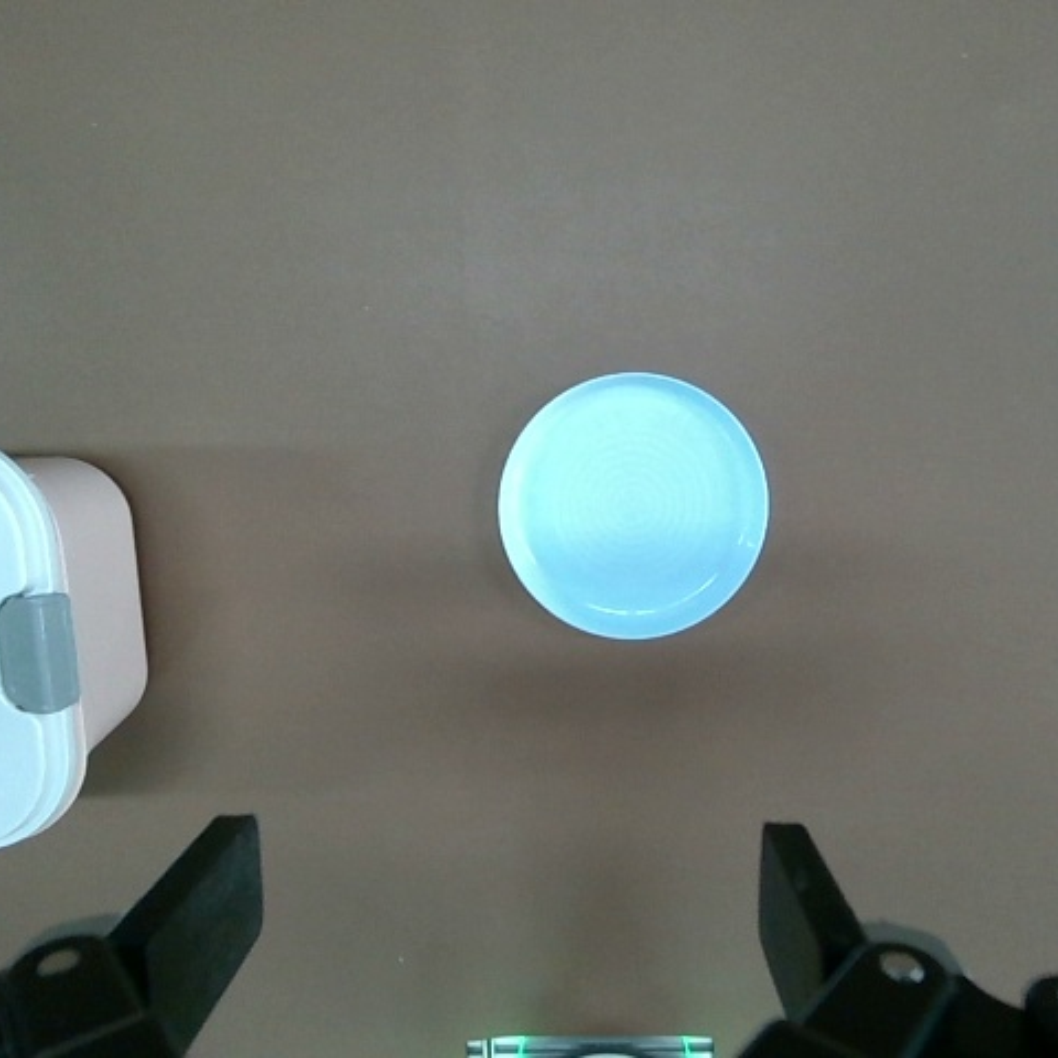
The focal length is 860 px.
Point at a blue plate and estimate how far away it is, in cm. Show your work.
Location: (631, 501)
Edges: (538, 600), (729, 410)
Apparent span = sqrt((729 - 538)^2 + (600 - 410)^2) = 269 px
Actual span ≈ 18.5 cm
Distance from the camera = focal length * actual span / apparent span = 860 * 18.5 / 269 = 59.1 cm
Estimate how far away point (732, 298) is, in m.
0.58
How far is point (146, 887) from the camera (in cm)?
65.6
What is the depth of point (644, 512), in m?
0.60
